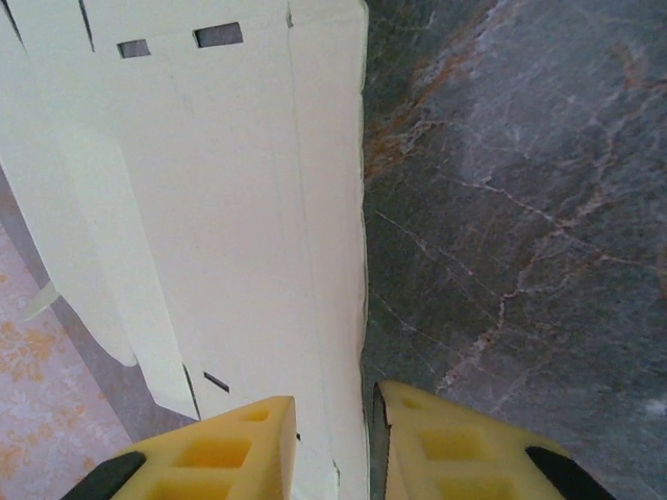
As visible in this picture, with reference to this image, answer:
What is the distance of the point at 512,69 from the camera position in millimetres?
70

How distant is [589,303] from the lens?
0.254 ft

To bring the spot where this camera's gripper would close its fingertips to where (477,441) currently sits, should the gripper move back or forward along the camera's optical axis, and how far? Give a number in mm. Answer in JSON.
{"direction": "back", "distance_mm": 25}

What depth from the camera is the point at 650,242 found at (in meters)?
0.07

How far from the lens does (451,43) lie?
2.95 inches

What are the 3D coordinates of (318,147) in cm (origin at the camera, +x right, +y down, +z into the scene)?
(-0.2, -2.6, 10.1)

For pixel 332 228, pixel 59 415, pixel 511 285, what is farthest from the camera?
pixel 59 415

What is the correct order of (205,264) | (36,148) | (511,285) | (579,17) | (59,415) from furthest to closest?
(59,415), (36,148), (205,264), (511,285), (579,17)

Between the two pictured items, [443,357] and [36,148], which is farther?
[36,148]

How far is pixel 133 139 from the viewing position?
0.507 ft

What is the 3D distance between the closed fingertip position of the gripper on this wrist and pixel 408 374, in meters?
0.03

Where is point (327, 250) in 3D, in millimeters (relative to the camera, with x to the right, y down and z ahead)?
(0, 0, 113)

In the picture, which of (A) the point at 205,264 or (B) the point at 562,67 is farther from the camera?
(A) the point at 205,264

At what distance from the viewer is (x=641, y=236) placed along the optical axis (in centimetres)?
6.8

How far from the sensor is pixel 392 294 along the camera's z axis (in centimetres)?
10.7

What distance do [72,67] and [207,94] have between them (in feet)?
0.27

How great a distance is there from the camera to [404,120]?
8.6 centimetres

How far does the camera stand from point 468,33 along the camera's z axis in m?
0.07

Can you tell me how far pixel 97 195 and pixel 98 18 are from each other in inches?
3.14

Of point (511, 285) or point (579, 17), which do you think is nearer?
point (579, 17)

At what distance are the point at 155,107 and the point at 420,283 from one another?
0.11m

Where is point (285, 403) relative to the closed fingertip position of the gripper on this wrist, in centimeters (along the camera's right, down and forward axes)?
(-1.0, -0.4, -1.2)

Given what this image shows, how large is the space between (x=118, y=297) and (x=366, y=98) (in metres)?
0.19

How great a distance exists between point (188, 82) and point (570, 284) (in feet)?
0.38

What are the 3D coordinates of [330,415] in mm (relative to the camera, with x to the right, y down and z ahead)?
(1, 57, 142)

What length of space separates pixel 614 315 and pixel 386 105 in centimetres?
6.1

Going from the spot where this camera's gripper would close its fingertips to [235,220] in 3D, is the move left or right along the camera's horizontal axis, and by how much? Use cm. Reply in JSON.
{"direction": "left", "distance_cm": 3.2}
